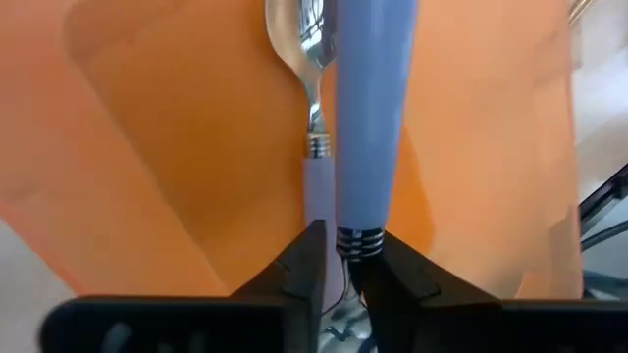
I can touch the lavender handle at pixel 368,108 with my fingertips by moving one millimetre to the right, forty-six millimetres up and twenty-seven millimetres back.
